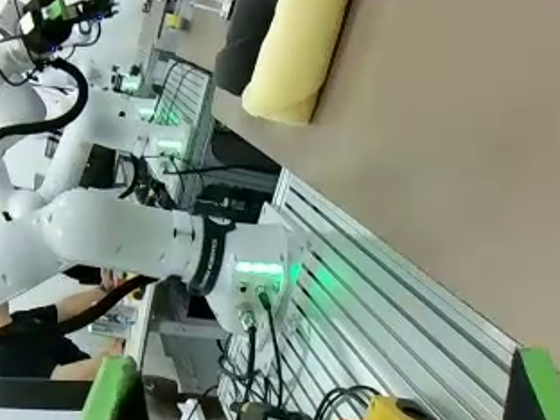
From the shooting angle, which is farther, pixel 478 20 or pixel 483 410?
pixel 483 410

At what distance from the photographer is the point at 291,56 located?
672mm

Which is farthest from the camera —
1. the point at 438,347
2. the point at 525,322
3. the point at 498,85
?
the point at 438,347

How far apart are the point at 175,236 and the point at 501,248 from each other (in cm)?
67.8

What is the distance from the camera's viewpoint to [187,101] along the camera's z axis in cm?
229.3

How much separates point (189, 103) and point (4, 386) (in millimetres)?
1246

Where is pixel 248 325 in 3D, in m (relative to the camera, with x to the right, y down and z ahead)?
(-0.051, 0.183, 1.033)

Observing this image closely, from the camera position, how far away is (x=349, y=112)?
0.633m

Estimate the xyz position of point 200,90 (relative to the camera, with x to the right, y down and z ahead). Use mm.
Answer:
(-260, -383, 2087)

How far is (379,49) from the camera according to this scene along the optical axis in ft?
1.960

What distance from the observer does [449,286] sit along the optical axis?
432mm

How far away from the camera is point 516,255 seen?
14.91 inches

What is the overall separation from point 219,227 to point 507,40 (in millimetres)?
682

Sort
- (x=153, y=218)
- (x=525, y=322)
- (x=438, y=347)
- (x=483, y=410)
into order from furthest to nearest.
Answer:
(x=153, y=218), (x=438, y=347), (x=483, y=410), (x=525, y=322)

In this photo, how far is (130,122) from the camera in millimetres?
2132

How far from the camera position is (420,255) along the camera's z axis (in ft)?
1.547

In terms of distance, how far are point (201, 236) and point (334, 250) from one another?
0.218 meters

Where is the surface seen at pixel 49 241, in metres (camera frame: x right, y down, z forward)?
(-0.335, 0.045, 0.914)

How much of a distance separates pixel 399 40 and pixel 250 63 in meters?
0.315

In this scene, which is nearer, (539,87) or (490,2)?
(539,87)

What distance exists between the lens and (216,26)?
2123 millimetres

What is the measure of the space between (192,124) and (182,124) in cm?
14.8

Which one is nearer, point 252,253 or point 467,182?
point 467,182
